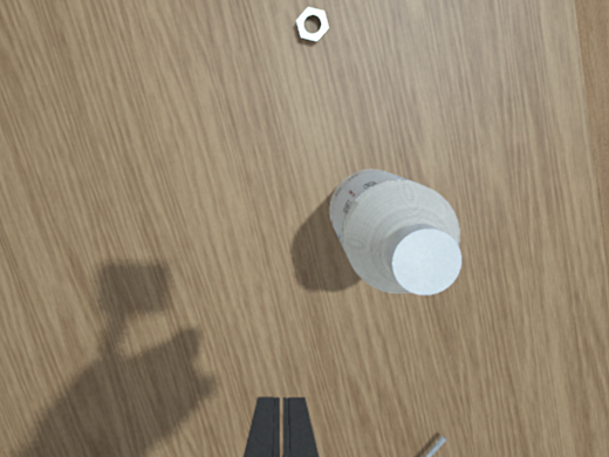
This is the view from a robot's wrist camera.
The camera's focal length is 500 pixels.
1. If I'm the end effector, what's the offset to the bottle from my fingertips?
Right by 0.054 m, up by 0.036 m and forward by 0.112 m.
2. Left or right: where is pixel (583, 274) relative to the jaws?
Right.
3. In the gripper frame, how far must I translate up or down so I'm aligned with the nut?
Up by 0.167 m.
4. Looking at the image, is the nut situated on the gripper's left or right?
Right.
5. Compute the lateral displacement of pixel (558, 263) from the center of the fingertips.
Right by 0.210 m.
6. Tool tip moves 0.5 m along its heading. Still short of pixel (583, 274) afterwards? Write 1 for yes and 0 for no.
0
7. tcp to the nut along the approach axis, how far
0.241 m.
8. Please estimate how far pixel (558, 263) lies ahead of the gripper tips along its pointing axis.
0.254 m.
